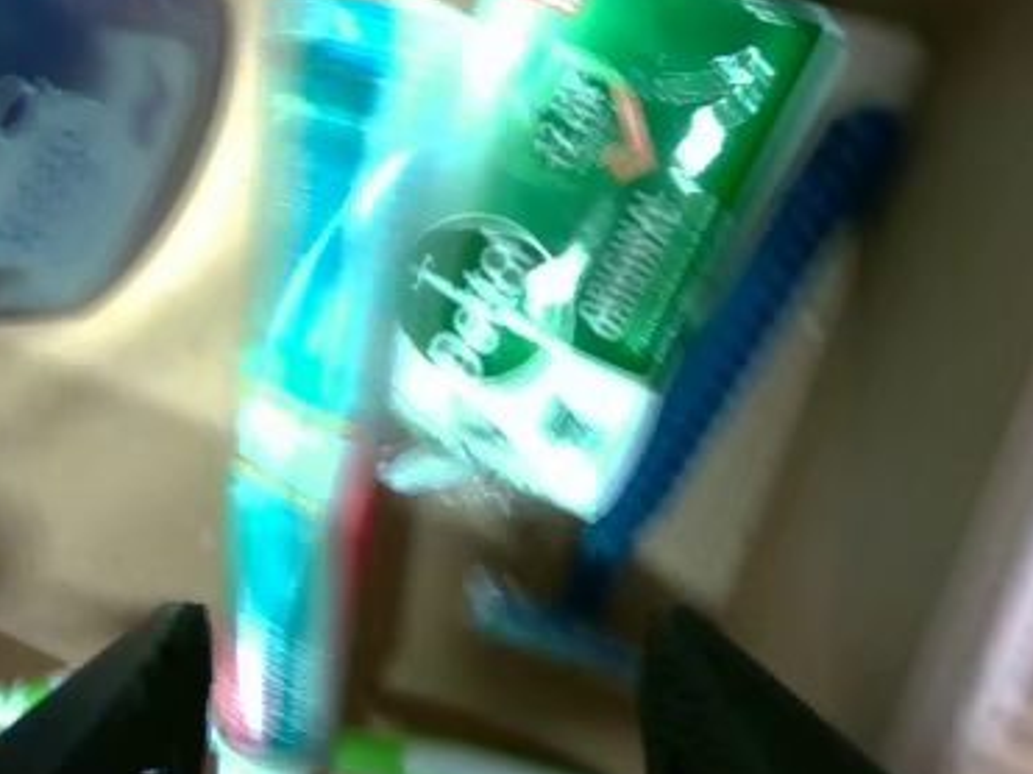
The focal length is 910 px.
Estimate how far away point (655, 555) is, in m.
0.177
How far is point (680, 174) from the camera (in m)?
0.141
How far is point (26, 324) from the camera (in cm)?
20.9
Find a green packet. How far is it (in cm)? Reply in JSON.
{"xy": [650, 70], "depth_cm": 14.1}
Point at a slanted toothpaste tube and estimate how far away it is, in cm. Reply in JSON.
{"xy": [357, 48], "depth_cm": 11.4}
